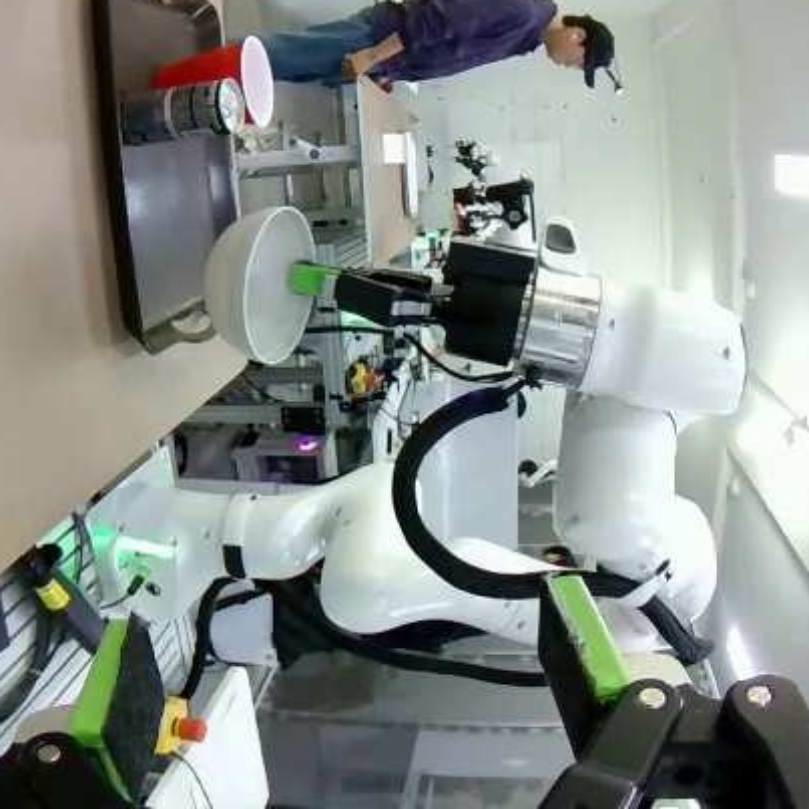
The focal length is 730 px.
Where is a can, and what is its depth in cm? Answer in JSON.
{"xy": [199, 107], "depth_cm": 62.7}
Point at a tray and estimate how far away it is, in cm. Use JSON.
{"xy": [173, 191], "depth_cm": 78.9}
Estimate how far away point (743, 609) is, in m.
3.058
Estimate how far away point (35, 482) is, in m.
0.548
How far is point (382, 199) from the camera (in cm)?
204.3
